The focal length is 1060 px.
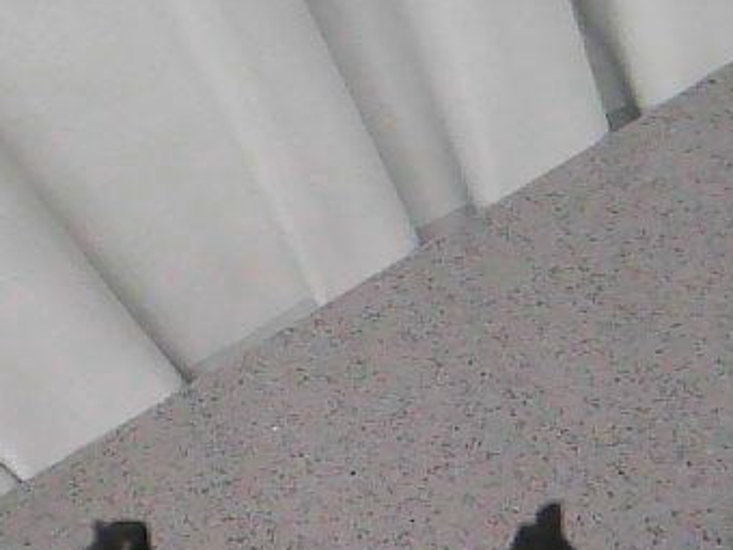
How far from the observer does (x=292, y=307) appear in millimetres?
610

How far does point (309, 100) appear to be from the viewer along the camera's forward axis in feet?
1.671

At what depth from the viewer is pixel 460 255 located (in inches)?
23.87

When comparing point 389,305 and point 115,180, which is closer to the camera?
point 115,180

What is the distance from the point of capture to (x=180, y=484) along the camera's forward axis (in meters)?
0.553

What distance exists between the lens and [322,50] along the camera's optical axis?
19.80 inches

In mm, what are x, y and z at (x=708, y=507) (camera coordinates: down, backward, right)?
(101, -467, 148)

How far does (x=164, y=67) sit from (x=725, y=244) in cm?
29.8

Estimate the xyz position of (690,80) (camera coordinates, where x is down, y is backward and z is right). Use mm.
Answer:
(-115, -642, 192)

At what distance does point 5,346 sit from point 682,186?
368 mm

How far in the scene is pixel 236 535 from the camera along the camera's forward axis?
20.58 inches

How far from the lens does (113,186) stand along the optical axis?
526 mm

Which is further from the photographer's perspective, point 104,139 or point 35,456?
point 35,456

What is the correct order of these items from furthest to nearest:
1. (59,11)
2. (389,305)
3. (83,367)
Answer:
(389,305), (83,367), (59,11)

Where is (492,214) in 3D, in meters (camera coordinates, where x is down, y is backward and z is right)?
(-0.035, -0.621, 0.073)

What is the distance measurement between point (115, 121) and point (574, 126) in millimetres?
269

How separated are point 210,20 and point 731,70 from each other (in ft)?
1.114

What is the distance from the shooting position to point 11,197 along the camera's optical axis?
1.587 feet

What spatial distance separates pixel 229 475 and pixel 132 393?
77 millimetres

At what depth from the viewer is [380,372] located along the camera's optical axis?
56.6 cm

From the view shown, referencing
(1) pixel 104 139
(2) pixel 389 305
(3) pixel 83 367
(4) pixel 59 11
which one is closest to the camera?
(4) pixel 59 11

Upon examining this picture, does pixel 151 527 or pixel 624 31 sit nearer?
pixel 151 527

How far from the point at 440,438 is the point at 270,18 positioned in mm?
218
